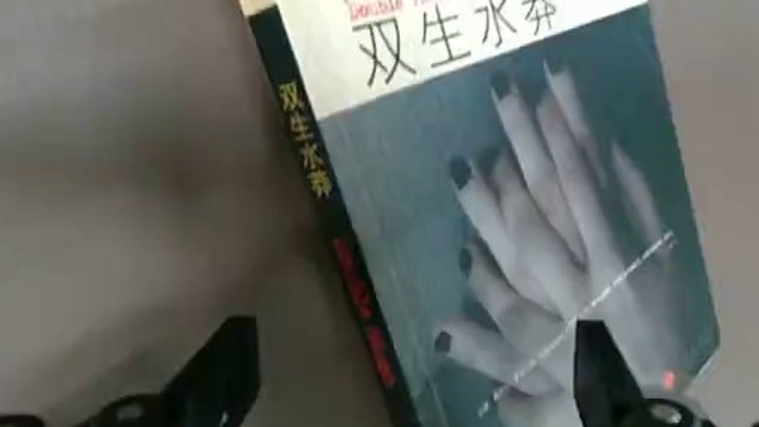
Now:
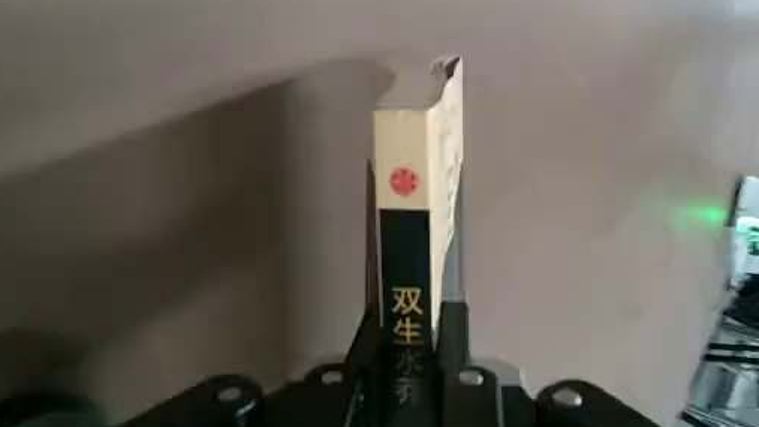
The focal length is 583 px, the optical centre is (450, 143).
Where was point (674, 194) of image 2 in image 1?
out of view
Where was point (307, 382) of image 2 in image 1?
on the gripper
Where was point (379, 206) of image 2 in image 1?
moved
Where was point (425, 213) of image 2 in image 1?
moved
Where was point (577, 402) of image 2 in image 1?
on the gripper
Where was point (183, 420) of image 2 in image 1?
on the gripper
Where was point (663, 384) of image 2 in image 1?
out of view
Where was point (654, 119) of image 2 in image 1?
out of view
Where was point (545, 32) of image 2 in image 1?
out of view
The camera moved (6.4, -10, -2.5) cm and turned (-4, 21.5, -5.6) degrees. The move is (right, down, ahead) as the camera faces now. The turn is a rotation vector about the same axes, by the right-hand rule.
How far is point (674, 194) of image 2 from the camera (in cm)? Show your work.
Same point in image 1: out of view, so can't triangulate
Depth by eye ≈ 81.0 cm
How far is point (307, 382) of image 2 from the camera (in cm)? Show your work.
Same point in image 1: it moves with the camera, so can't triangulate
Depth by eye ≈ 10.9 cm
